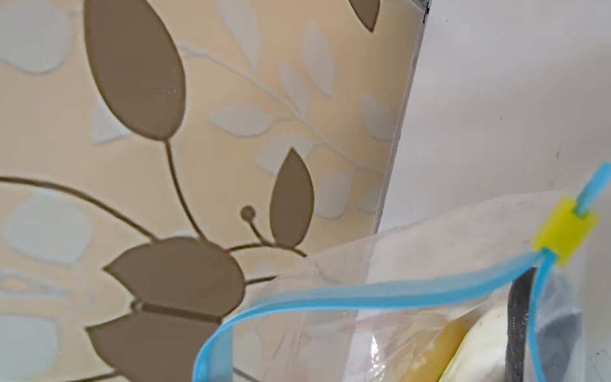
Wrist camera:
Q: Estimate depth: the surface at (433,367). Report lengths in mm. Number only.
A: 312
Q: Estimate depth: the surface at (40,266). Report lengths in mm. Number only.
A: 443
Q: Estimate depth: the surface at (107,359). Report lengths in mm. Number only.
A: 460
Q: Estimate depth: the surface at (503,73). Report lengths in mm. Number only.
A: 418
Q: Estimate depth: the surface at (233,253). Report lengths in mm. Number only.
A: 519
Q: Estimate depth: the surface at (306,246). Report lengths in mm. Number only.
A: 562
